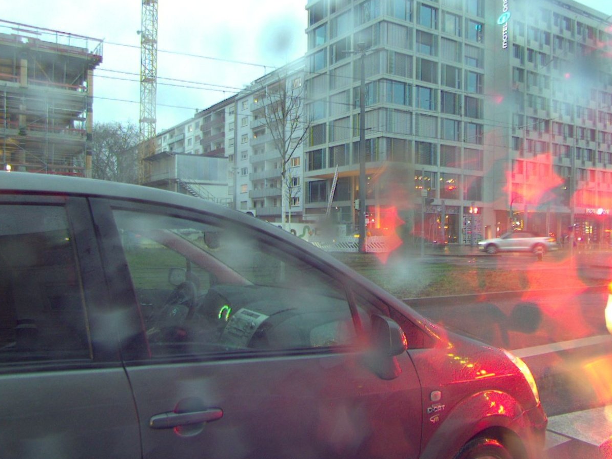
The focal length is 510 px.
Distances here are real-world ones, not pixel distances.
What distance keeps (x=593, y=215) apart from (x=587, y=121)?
1476cm

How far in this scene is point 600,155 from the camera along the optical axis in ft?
263

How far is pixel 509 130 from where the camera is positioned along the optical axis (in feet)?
218

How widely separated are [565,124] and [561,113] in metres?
2.45

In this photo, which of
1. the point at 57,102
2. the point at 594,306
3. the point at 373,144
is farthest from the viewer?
the point at 373,144

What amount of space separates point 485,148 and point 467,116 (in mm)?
4811

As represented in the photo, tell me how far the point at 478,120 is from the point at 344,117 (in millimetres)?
17820

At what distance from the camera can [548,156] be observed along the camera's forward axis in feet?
237

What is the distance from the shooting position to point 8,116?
4541cm

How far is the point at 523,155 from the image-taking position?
6843 centimetres

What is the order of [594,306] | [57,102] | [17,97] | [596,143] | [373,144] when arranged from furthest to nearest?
[596,143]
[373,144]
[57,102]
[17,97]
[594,306]

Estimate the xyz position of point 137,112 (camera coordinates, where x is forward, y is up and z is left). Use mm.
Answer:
(64260, 14832, 22274)

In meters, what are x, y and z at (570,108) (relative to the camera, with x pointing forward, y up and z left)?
(74.88, 16.15, -36.28)

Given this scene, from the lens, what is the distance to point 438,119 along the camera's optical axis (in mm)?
62285

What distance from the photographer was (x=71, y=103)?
43.1 metres

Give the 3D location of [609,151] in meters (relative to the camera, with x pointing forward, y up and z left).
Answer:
(81.64, 11.37, -44.97)

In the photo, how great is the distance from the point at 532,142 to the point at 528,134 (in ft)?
4.37

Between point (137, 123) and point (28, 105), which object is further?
point (137, 123)

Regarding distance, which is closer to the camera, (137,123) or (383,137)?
(383,137)

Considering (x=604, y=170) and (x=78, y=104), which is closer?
(x=78, y=104)

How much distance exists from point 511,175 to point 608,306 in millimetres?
65172

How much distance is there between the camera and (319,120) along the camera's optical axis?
65014mm

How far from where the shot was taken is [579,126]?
77.3 m
